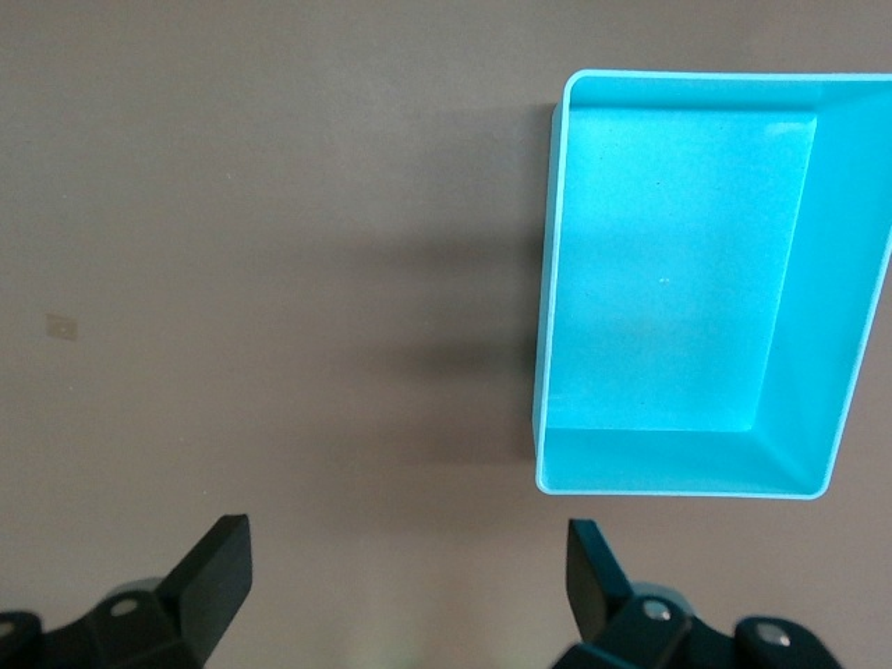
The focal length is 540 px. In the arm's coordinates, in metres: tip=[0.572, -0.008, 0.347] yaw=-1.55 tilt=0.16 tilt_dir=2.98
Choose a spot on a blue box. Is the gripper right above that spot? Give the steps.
Blue box: pixel (823, 265)
Going straight down, the gripper lands at: (444, 299)
Gap right in the image: about 0.315 m
Gap up in the image: about 0.035 m
Image right, in the arm's axes = (cos(yaw), sin(yaw)) = (cos(-1.55), sin(-1.55)) = (0.021, -1.000)
Image up, in the arm's axes = (-sin(yaw), cos(yaw)) = (1.000, 0.021)
Move = gap right * image right + gap up * image up = 0.315 * (0.021, -1.000) + 0.035 * (1.000, 0.021) = (0.042, -0.314) m
Goal = tip + move = (0.572, -0.008) + (0.042, -0.314) = (0.614, -0.322) m
Distance to move = sqrt(0.042^2 + (-0.314)^2) = 0.317 m
Lined up (within 0.02 m)? 0.317 >= 0.02, so no
